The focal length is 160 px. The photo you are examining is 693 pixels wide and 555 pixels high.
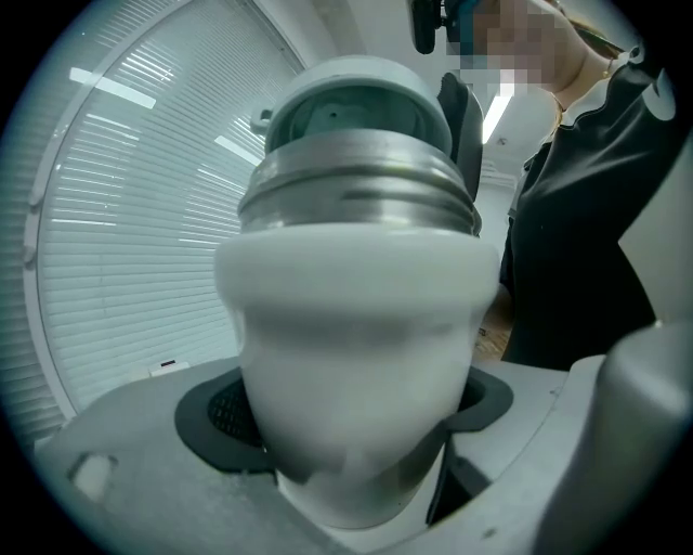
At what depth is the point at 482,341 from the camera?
1.93 m
